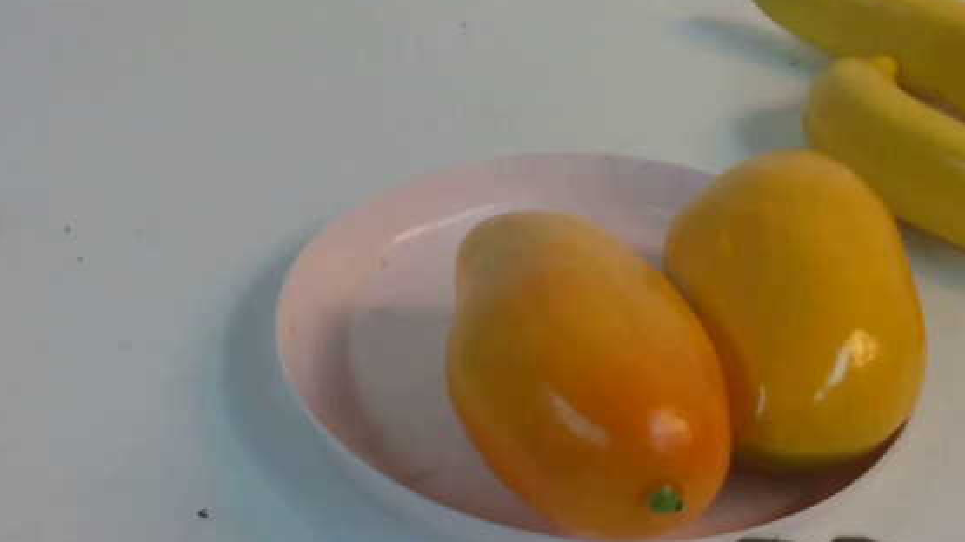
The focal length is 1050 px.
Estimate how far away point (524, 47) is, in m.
0.496
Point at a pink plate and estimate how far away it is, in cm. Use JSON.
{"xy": [322, 294], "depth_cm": 33.7}
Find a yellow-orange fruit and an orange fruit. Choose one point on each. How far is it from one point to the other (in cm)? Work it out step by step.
Yellow-orange fruit: pixel (804, 306), depth ≈ 26.0 cm
Orange fruit: pixel (583, 372), depth ≈ 23.3 cm
Gap in the image plane ≈ 6.1 cm
Depth gap = 26.0 - 23.3 = 2.7 cm
Total distance = √(gap in the image plane² + depth gap²) = √(6.1² + 2.7²) = 6.7 cm
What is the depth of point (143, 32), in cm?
51.0
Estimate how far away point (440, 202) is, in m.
0.371
